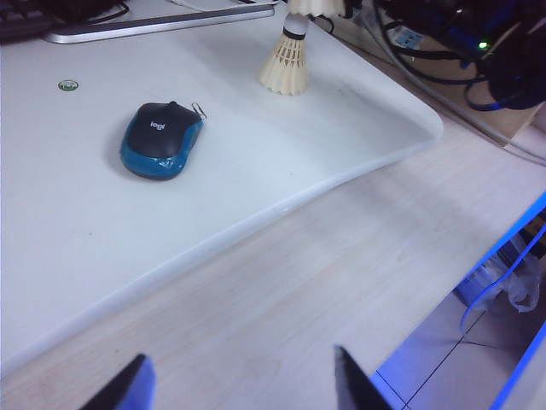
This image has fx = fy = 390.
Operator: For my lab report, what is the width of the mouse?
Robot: 5.3 cm
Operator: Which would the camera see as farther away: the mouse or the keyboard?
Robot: the keyboard
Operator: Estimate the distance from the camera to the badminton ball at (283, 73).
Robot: 44.6 cm
